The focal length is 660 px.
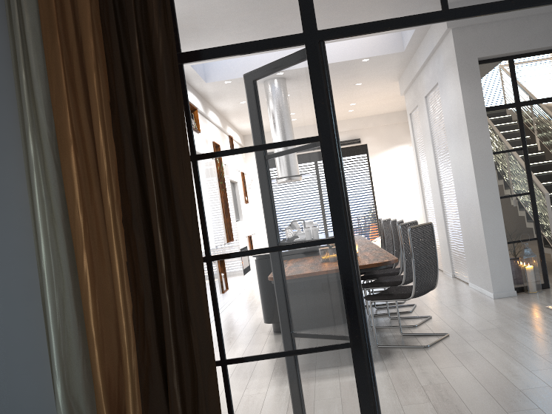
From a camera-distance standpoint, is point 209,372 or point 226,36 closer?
point 209,372

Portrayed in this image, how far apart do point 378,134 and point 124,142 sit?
13.2m

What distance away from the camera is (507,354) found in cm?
484

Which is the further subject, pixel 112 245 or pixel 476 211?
pixel 476 211

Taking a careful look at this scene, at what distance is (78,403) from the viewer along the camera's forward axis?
9.99ft

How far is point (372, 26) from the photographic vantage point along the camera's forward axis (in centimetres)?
324

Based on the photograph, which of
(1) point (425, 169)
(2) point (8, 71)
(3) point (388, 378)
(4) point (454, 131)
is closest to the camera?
(2) point (8, 71)

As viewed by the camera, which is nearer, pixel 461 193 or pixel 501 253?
pixel 501 253

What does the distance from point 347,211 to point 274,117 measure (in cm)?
59

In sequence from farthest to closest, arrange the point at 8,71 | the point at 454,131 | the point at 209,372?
the point at 454,131 > the point at 8,71 > the point at 209,372

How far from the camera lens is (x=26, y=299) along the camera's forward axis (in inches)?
124

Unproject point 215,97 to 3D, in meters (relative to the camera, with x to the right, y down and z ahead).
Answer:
(-0.30, -0.55, 3.31)

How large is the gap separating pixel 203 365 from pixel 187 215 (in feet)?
2.16

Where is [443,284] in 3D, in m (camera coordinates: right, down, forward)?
(2.33, 1.07, 9.08)

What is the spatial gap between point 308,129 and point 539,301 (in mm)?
4518

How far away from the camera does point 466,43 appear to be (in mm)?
7326

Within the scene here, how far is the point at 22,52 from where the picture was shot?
3.08 metres

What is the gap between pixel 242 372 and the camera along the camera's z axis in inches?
130

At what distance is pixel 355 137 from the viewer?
1573 centimetres

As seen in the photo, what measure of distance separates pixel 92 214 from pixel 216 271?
67cm

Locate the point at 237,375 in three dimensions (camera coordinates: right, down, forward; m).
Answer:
(-0.19, 0.84, 3.29)

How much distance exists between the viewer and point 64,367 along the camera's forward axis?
305cm

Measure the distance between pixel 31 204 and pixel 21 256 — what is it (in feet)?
0.86
